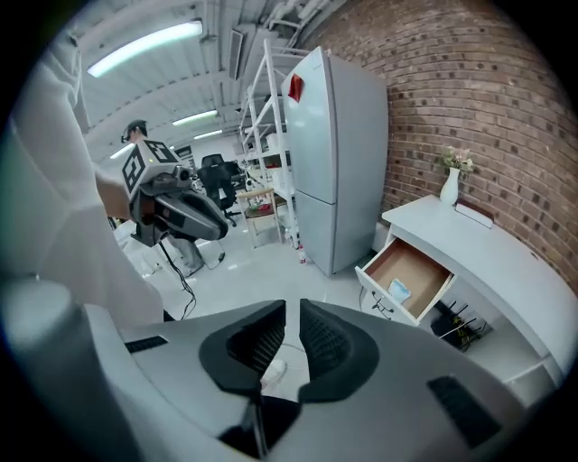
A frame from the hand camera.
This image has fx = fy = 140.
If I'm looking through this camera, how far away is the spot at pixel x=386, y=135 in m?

0.78 m

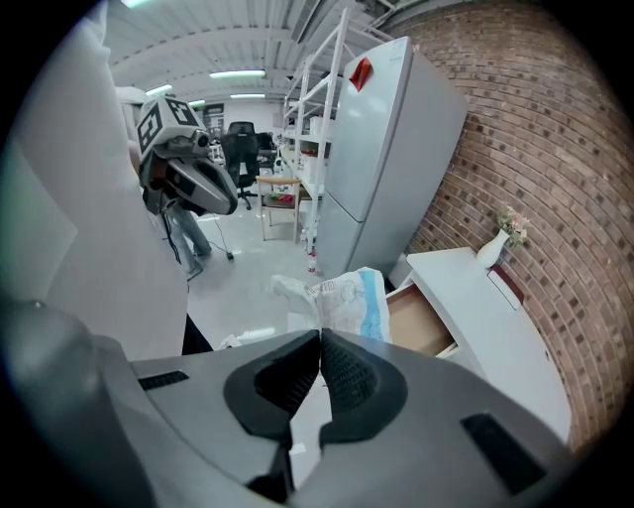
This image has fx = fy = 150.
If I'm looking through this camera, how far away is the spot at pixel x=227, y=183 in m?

0.19 m

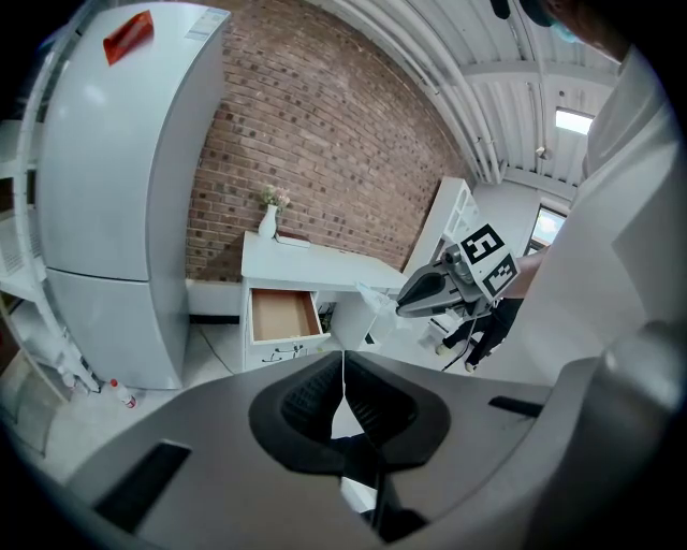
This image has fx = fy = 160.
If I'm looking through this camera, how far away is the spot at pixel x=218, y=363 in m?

0.86 m

